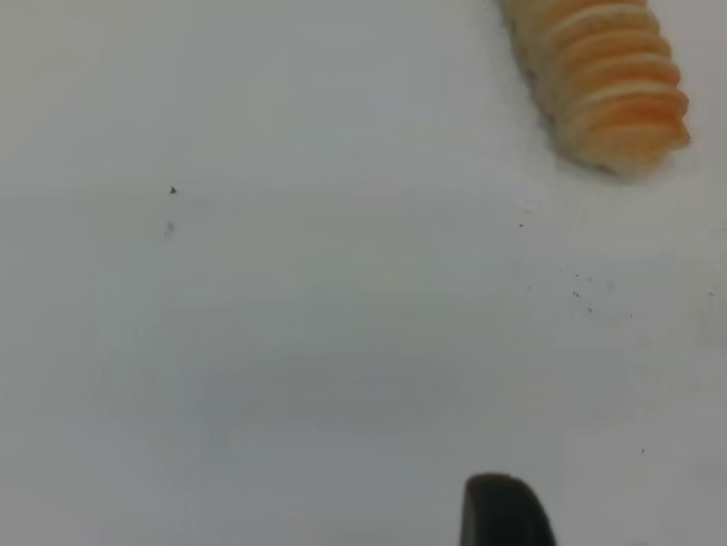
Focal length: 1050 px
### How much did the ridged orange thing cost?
Can't tell from the photo

### Length of the straight line joining the spot at (593, 42) and the spot at pixel (18, 256) (cm)? Leave out the unit.
28.2

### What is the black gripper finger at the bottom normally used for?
It is normally used for grasping and holding objects.

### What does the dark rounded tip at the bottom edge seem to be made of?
Black rubber or plastic, it seems

